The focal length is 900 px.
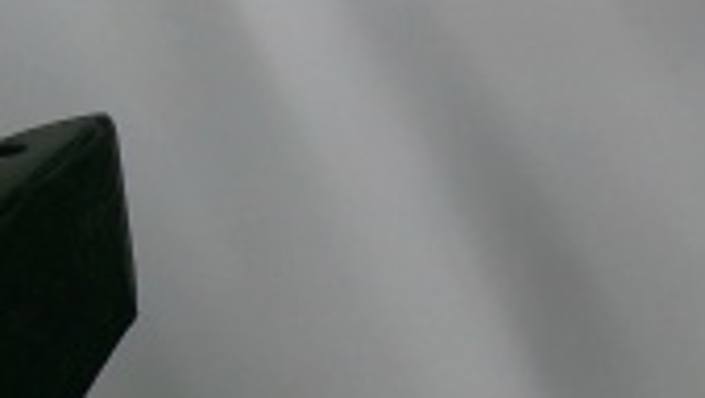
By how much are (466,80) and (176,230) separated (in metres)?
0.069

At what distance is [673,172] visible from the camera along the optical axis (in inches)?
7.26

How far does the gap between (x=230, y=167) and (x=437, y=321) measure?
55mm

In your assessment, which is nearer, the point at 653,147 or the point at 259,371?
the point at 653,147

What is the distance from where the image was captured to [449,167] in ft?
0.623

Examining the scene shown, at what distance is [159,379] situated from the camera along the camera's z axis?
8.17 inches

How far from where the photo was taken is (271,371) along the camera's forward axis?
0.671ft

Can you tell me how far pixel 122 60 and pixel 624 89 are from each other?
10.5cm

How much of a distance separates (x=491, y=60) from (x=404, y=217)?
0.038m

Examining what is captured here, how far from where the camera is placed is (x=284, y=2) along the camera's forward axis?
18.7 centimetres

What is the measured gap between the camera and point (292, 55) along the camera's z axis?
7.44 inches

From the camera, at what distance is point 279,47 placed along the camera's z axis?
189 millimetres

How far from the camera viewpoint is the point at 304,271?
0.652ft

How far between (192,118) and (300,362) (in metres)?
0.058

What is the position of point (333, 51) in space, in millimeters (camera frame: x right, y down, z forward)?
(-3, -31, 188)

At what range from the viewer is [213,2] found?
188 millimetres

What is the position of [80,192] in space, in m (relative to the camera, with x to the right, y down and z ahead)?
(-0.024, -0.001, 0.086)

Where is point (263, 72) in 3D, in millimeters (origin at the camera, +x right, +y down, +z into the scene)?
(-18, -27, 190)

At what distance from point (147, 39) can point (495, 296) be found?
0.299 feet
